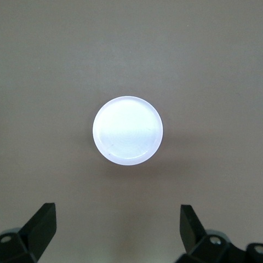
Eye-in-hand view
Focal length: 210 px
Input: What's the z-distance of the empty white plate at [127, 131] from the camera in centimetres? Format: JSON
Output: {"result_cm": 57}
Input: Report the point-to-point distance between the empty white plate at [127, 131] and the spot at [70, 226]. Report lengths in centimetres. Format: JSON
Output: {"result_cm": 33}
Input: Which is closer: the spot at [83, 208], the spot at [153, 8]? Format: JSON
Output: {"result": "spot at [153, 8]"}
